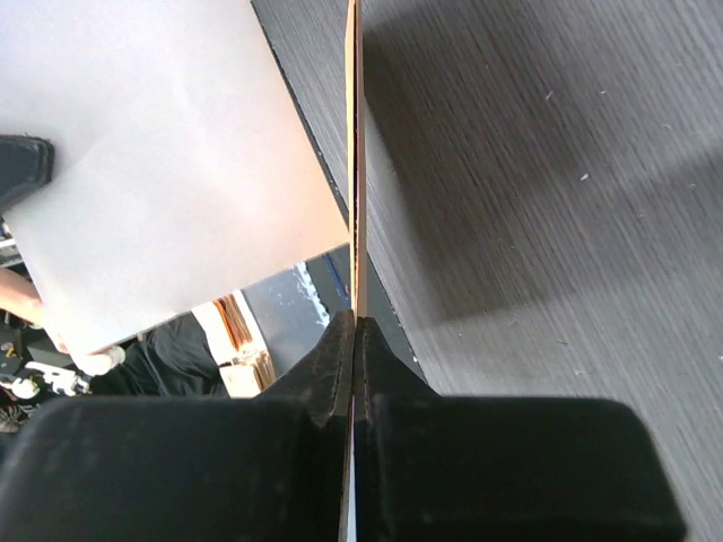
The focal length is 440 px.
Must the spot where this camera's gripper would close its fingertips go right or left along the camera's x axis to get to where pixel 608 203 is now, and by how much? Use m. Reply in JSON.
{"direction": "right", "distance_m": 0.095}

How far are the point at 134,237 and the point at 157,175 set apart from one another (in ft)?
0.07

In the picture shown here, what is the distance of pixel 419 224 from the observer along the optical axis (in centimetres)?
26.2

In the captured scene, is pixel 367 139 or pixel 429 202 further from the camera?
pixel 367 139

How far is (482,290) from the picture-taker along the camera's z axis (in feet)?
0.78

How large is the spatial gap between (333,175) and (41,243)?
0.701 ft

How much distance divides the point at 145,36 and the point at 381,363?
11.9 cm

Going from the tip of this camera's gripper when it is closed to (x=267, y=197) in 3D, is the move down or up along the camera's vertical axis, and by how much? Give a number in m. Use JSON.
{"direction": "up", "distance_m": 0.042}

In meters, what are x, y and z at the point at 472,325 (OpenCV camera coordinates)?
(0.063, 0.032, 0.254)

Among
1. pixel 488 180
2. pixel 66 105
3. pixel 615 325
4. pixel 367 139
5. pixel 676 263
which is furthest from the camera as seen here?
pixel 367 139

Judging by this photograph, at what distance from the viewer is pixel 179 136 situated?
0.14 metres

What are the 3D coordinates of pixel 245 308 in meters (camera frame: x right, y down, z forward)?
(-0.168, 0.055, 0.634)

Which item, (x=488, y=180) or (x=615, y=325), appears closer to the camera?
(x=615, y=325)

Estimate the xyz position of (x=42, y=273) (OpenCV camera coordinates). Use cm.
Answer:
(-9.7, 0.1, 13.2)

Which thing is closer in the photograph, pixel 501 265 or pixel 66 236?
pixel 66 236

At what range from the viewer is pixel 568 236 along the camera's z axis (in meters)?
0.18

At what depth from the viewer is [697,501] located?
0.581ft

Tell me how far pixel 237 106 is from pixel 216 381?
0.99 metres

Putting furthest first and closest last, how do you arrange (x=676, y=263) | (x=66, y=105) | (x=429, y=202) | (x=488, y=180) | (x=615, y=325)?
(x=429, y=202)
(x=488, y=180)
(x=615, y=325)
(x=676, y=263)
(x=66, y=105)

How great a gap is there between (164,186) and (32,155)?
0.04 meters

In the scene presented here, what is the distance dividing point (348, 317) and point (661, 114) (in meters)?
0.12

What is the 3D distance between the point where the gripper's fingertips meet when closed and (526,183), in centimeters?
10.2

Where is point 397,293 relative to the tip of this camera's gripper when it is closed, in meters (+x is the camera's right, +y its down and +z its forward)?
(0.026, -0.002, 0.159)

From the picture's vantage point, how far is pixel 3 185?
4.81 inches

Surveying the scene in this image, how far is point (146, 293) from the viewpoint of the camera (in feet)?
0.46

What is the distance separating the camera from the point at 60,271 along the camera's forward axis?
0.436 feet

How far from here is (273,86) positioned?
0.14 m
